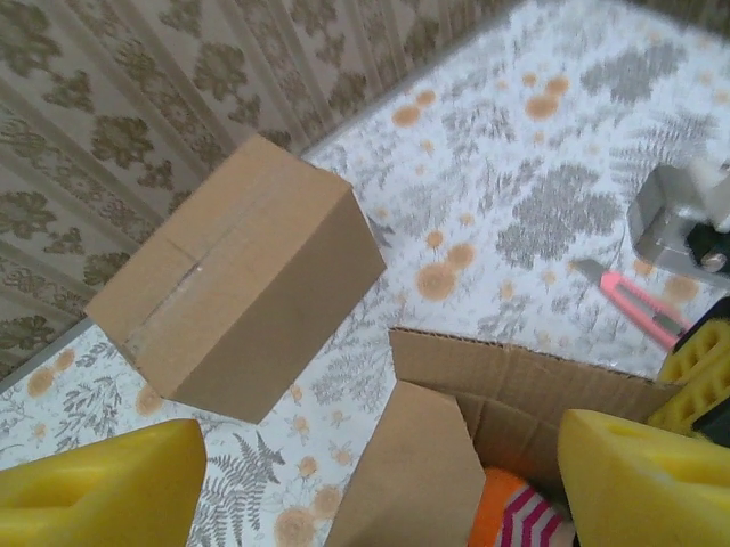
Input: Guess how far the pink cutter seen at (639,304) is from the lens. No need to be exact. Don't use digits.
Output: forty-three centimetres
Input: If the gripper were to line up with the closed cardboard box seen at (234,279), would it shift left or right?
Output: left
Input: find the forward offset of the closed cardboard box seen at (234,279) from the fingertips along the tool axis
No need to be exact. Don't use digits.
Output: twenty-six centimetres
